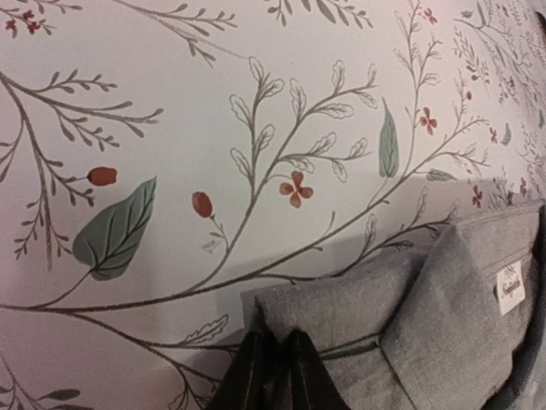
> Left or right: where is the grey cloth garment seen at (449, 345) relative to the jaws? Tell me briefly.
Looks like right.
